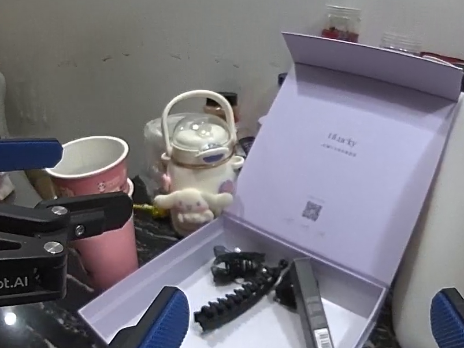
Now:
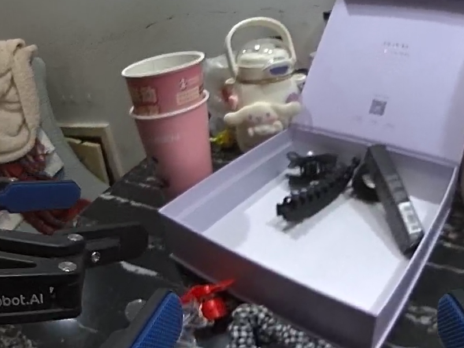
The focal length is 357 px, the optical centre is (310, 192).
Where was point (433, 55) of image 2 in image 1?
[380, 158]
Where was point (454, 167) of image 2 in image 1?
[383, 289]
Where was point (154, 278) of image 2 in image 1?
out of view
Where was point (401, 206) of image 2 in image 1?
[317, 332]
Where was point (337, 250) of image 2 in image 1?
out of view
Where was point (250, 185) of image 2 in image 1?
[174, 277]
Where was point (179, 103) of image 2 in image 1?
hidden
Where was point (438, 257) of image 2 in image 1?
out of view
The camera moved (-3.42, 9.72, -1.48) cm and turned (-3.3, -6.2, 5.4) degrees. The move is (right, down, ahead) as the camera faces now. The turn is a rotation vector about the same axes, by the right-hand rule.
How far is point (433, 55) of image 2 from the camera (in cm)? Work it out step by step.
Match in image 1: (380, 158)
Lens distortion: too large to triangulate
Depth ≈ 39.0 cm
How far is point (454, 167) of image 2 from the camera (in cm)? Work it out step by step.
Match in image 1: (383, 289)
Lens distortion: too large to triangulate
Depth ≈ 36.3 cm
